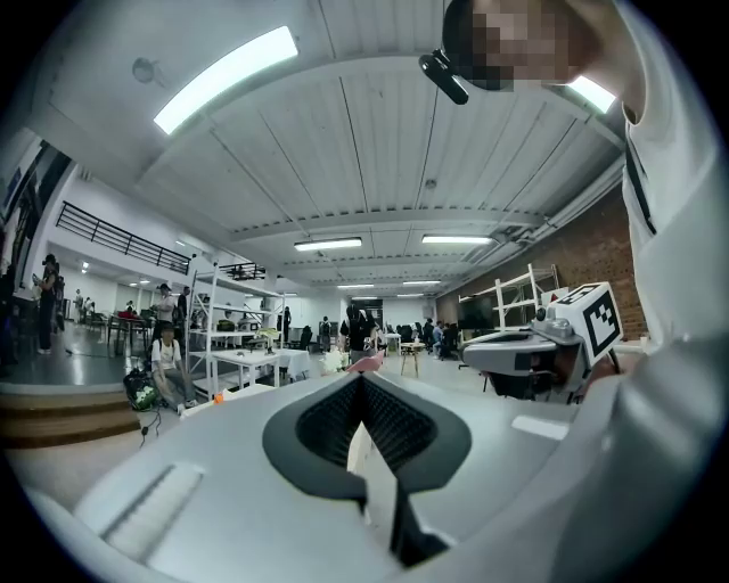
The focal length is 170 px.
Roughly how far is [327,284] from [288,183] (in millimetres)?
3833

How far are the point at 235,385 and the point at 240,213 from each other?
285.6 cm

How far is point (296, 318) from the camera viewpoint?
5.621 metres

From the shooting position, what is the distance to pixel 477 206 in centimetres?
229.6

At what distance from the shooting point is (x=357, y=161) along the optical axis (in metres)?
1.661

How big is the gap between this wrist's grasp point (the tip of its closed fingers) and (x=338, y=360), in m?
0.799

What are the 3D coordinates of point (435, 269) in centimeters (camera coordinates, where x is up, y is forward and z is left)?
(57.0, 505.6, -235.1)

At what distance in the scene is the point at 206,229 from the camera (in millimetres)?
2325

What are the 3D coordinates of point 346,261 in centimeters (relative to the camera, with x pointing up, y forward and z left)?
(72.3, 465.1, 36.8)

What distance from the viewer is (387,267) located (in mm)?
5021

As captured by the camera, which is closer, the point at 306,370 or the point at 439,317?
the point at 306,370

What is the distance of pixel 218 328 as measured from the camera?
2.470 meters

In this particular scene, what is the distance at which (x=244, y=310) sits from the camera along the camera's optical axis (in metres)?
2.691

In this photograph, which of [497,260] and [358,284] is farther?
[358,284]

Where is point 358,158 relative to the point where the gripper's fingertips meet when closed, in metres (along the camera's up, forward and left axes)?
(1.480, 1.521, 0.029)

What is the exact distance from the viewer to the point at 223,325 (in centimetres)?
253.0

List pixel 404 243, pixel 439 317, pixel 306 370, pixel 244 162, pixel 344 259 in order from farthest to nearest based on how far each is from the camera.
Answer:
pixel 439 317, pixel 344 259, pixel 404 243, pixel 306 370, pixel 244 162

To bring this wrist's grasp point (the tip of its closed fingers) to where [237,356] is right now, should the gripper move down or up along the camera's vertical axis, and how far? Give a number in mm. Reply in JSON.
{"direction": "down", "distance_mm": 879}

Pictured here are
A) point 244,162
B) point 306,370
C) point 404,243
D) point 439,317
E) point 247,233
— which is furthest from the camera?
point 439,317

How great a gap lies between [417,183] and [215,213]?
3.189 m

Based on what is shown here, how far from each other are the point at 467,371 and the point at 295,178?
5.197m

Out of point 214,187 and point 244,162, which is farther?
point 214,187

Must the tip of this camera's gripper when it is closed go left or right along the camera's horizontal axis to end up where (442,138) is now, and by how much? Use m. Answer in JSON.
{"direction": "right", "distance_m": 0.825}

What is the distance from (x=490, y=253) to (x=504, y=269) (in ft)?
2.516

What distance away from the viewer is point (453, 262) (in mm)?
4258

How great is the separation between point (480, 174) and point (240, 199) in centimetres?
331.9

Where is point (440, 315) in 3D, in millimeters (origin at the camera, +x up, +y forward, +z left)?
(-963, 5418, -2699)
